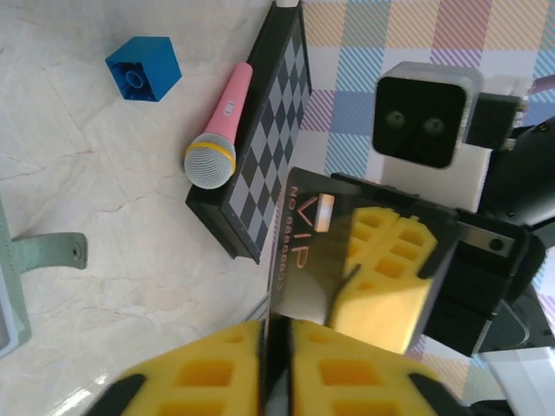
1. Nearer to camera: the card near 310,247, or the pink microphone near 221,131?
the card
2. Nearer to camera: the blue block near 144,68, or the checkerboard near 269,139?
the blue block
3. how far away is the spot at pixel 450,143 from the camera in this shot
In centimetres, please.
15.5 centimetres
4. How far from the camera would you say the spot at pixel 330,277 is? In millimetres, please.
106 millimetres
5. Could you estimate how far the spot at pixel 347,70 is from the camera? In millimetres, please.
705 millimetres
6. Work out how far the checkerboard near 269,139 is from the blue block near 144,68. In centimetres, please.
25.2 centimetres
